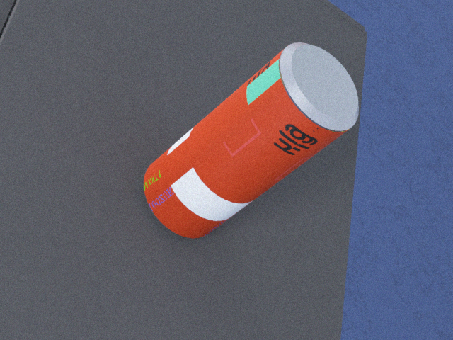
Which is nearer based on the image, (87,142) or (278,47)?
(87,142)

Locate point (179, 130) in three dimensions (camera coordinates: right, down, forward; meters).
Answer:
(-0.029, -0.024, 0.665)

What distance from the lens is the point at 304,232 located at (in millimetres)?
691

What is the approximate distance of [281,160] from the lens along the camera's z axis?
55.7 cm

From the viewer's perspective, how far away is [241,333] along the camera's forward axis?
2.015ft

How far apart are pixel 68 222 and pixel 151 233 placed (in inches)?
2.15

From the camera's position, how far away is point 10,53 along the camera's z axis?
610 millimetres

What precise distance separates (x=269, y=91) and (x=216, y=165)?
2.21 inches

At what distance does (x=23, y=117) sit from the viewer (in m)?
0.592

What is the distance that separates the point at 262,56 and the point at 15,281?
11.42 inches

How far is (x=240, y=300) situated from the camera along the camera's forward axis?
62.6 centimetres

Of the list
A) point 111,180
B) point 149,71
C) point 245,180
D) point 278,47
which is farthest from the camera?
point 278,47

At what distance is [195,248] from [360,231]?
101.67 inches

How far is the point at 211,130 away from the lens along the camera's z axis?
1.879 ft

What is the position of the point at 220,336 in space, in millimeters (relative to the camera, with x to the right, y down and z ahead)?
(-3, 93, 603)

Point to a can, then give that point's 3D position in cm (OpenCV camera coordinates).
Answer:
(252,140), at (1.3, -1.5, 55.3)

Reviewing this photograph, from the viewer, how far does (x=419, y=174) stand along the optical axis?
11.504 feet

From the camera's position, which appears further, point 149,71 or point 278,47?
point 278,47
